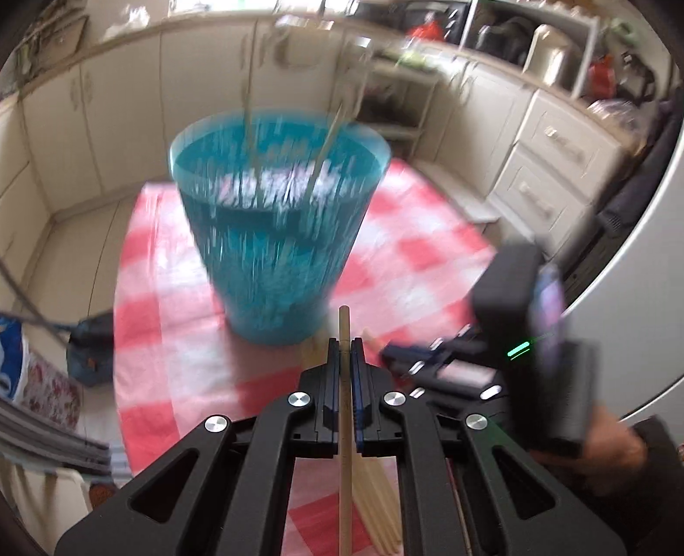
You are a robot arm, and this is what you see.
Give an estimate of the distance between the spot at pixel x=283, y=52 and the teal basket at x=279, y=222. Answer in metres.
Roughly 1.018 m.
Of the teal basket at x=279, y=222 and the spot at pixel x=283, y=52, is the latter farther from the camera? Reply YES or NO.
YES.
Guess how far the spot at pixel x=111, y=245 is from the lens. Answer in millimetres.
It's roughly 752 mm from the lens.
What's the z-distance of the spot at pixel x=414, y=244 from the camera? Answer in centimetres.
Somewhere near 35.0 cm.
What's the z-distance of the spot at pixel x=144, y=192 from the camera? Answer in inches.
12.7 in, roughly.
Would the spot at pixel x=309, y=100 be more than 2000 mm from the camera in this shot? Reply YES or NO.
NO.
